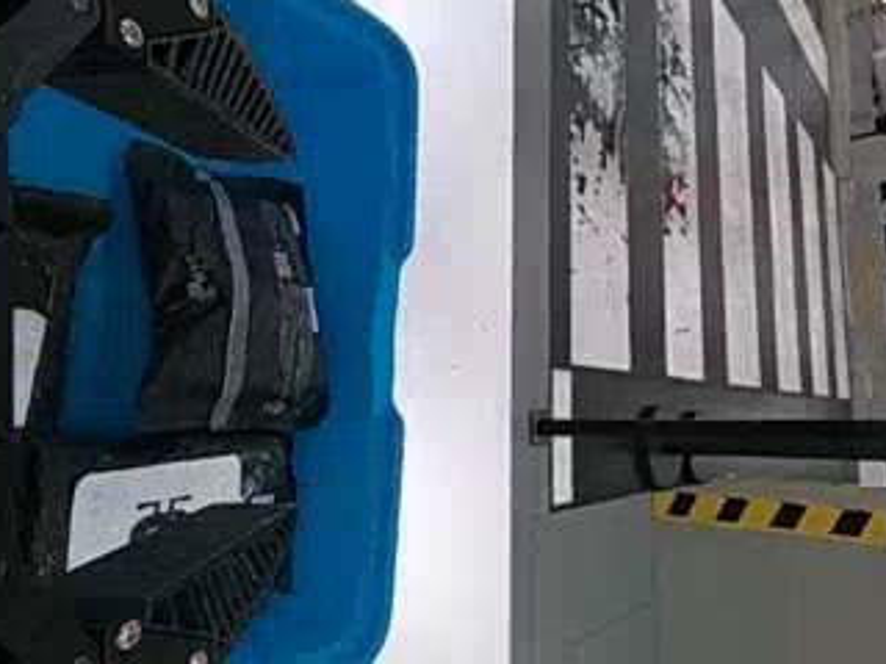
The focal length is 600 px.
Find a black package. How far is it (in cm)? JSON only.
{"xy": [236, 380], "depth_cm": 26.8}
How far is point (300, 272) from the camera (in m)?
0.304
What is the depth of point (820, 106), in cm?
577.5
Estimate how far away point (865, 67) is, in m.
6.368
